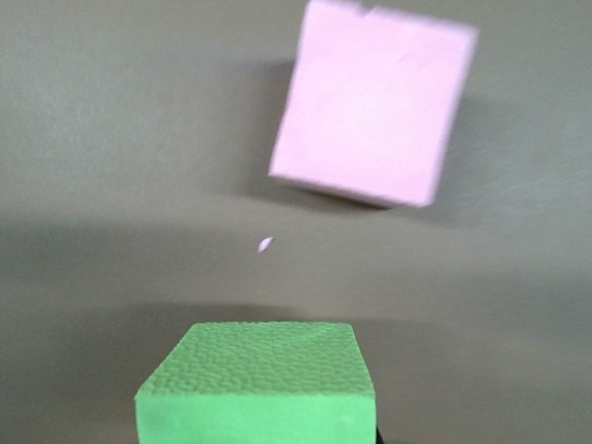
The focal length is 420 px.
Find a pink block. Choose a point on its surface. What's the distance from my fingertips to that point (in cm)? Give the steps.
Where the fingertips would meet: at (271, 414), depth ~ 16.4 cm
Pink block: at (379, 76), depth ~ 14.7 cm
Forward = object depth - fingertip depth = 14.7 - 16.4 = -1.7 cm
Right of the fingertips ~ 3.9 cm
Down from the fingertips ~ -12.5 cm
Straight-line distance = sqrt(forward**2 + right**2 + down**2) = sqrt((-1.7)**2 + 3.9**2 + (-12.5)**2) = 13.2 cm
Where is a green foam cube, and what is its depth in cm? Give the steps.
Position in the image: (266, 400)
Edges: (135, 400), (374, 406)
Size in the image = sqrt((374 - 135)**2 + (406 - 400)**2) = 239 px
True size ~ 5.9 cm
Depth = focal length * true size / size in the image = 420 * 5.9 / 239 = 10.4 cm
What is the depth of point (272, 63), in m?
0.20
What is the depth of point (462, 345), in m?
0.22
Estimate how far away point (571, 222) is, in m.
0.21
